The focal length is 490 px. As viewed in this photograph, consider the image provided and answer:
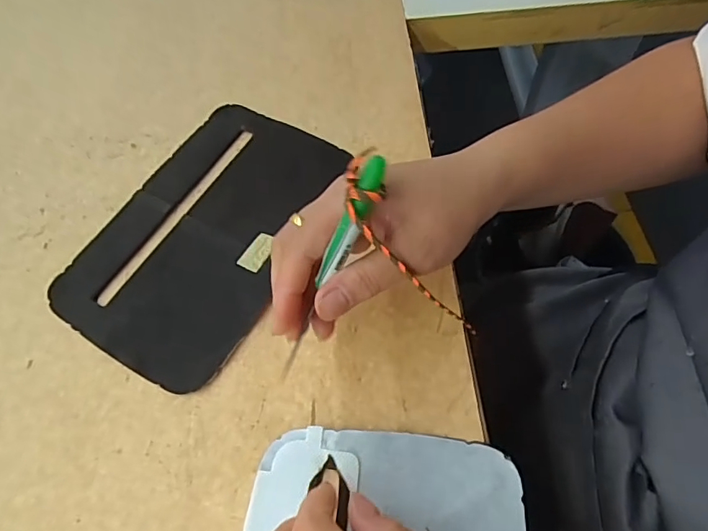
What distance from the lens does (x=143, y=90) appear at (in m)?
0.398

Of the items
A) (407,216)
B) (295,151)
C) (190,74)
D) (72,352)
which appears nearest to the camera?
(407,216)

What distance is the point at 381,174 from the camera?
213 millimetres

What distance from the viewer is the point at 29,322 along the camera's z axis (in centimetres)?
30.2

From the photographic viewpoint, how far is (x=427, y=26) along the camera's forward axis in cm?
42.3

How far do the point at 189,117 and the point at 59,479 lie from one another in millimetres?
257

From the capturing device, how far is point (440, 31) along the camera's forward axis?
16.81 inches

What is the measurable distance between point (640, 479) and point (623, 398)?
4.5cm

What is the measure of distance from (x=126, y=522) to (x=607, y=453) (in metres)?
0.270

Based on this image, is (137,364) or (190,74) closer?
(137,364)

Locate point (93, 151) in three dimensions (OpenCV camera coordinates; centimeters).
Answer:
(-19.3, -8.4, 36.6)

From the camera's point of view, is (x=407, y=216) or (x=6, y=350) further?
(x=6, y=350)

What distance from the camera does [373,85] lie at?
37.9 cm

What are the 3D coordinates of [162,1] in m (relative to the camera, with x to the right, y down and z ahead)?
(-0.176, -0.244, 0.456)

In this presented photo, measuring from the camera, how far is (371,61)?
39.0 cm

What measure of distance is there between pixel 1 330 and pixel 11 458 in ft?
0.265

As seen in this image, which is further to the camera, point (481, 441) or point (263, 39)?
point (263, 39)

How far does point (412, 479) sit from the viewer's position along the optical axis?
24.2 centimetres

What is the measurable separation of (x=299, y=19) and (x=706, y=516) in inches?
17.19

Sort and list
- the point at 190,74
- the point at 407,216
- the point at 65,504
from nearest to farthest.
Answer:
the point at 407,216 < the point at 65,504 < the point at 190,74

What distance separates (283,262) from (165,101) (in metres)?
0.236

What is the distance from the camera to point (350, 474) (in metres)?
0.244

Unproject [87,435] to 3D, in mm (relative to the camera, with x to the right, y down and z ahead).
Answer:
(-145, 92, 268)
